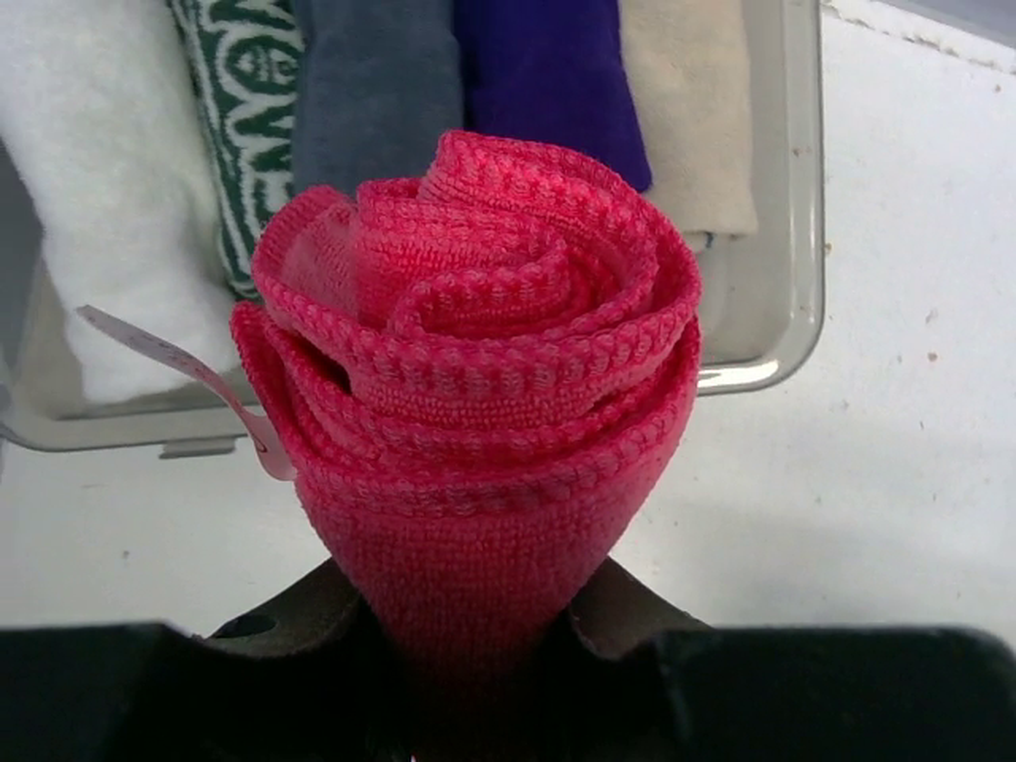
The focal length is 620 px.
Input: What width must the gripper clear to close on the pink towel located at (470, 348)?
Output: 6.3 centimetres
